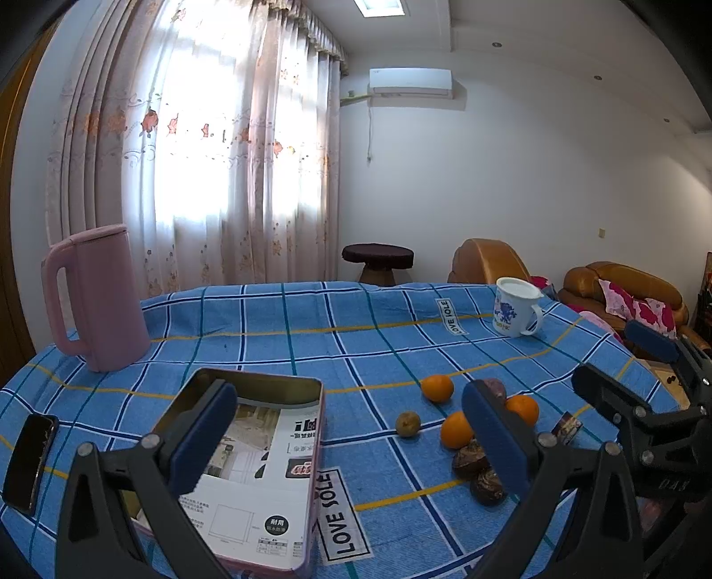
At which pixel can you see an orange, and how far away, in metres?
(456, 430), 0.230 metres

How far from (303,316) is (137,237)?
2.837ft

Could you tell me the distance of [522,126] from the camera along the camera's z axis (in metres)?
1.81

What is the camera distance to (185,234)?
108.7 centimetres

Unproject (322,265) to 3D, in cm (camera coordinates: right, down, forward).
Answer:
(-23.0, -35.4, 244.3)

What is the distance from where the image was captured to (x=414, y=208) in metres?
2.45

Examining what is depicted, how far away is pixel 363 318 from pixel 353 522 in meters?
0.36

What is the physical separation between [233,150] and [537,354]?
154.5cm

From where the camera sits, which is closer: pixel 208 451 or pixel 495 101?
pixel 208 451

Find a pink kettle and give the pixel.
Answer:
(98, 299)

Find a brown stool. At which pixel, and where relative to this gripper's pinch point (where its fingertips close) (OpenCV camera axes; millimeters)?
(377, 263), offset (236, -367, 2032)

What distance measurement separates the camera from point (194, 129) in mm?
920

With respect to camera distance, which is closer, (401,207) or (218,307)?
(218,307)

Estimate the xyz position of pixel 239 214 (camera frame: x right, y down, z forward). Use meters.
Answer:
(-0.590, -0.486, 1.334)

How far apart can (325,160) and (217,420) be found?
2482 millimetres

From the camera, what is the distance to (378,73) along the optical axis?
1907 mm

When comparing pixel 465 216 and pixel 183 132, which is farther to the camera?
pixel 465 216

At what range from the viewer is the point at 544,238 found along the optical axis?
2106mm

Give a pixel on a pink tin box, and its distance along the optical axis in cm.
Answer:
(288, 497), 18.2 cm

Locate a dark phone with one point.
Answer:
(31, 459)

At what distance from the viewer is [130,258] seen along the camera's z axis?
0.33m

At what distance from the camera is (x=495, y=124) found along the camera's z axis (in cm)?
190.1
